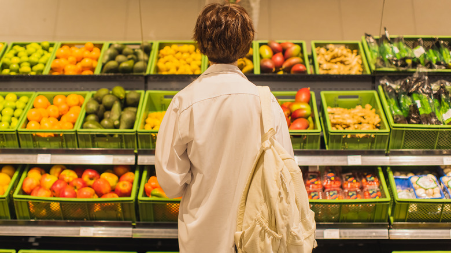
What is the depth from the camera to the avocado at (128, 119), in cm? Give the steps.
Edge pixels: (127, 110), (127, 129)
Physical size parallel to the image plane ~ 12.3 cm
Apparent size = 129 - 110 = 19 px
Focal length ~ 410 px
Depth = focal length * physical size / apparent size = 410 * 12.3 / 19 = 265.4 cm
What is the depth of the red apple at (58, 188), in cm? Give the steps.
Edge pixels: (64, 180), (53, 195)
Physical size parallel to the image plane ~ 12.4 cm
Apparent size = sqrt((64 - 53)**2 + (195 - 180)**2) = 19 px
Depth = focal length * physical size / apparent size = 410 * 12.4 / 19 = 267.6 cm
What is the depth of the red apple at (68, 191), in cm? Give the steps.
Edge pixels: (59, 193), (76, 193)
Physical size parallel to the image plane ~ 10.6 cm
Apparent size = 76 - 59 = 17 px
Depth = focal length * physical size / apparent size = 410 * 10.6 / 17 = 255.6 cm
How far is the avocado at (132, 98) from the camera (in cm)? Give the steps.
Edge pixels: (133, 90), (133, 106)
Physical size parallel to the image plane ~ 11.0 cm
Apparent size = 106 - 90 = 16 px
Depth = focal length * physical size / apparent size = 410 * 11.0 / 16 = 281.9 cm
